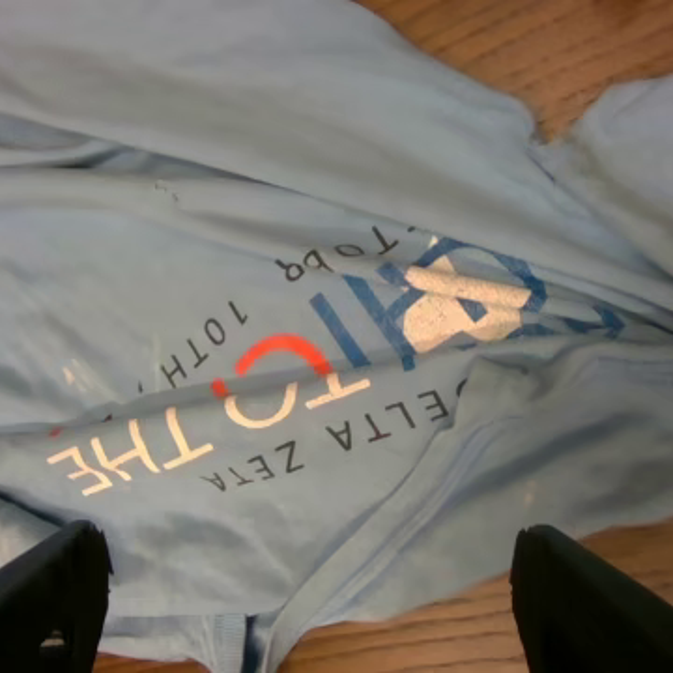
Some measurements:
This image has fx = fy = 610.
the light blue T-shirt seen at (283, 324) depth (metres) ... 0.296
the light blue T-shirt lateral position vs fingertips (metres; use signs: + is left) ... 0.014
